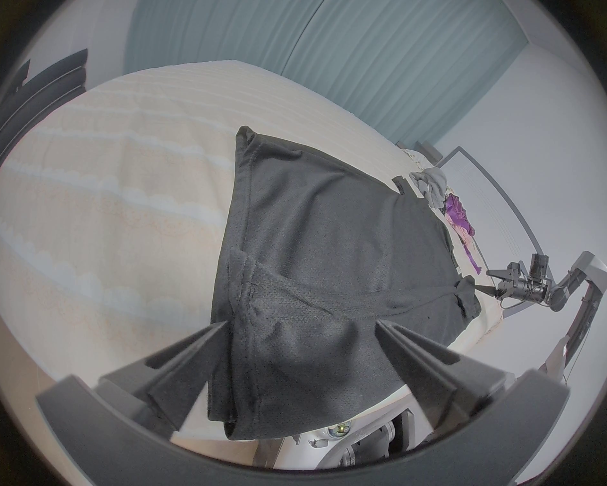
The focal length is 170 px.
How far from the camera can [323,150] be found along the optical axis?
0.301m

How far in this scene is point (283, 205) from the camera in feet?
0.519

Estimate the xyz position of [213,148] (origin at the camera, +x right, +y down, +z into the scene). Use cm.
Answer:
(-10.4, -10.9, 16.4)

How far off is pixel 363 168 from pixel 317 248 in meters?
0.299

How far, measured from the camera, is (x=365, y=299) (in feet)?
0.472

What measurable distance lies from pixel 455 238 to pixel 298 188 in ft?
2.529

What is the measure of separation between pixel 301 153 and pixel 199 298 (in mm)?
228

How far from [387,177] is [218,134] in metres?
0.424

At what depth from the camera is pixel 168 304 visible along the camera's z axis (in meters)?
0.080

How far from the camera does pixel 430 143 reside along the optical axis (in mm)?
1466

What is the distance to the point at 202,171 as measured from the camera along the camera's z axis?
14.1cm

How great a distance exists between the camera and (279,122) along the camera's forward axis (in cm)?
28.6

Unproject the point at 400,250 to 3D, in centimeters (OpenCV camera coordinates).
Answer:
(14.0, 1.1, 22.0)

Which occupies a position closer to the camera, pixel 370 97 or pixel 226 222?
pixel 226 222

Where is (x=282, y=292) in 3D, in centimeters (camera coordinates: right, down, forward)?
(-1.5, 3.5, 11.4)

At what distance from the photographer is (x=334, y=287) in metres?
0.135

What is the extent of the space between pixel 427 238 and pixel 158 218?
439 mm

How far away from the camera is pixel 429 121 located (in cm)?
124.1

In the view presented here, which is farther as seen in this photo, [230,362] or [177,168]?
[177,168]

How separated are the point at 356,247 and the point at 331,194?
0.079m

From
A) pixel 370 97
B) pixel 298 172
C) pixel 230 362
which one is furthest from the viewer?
pixel 370 97

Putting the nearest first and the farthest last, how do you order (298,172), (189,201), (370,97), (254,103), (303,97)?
(189,201) → (298,172) → (254,103) → (303,97) → (370,97)

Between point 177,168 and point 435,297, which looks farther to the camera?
point 435,297
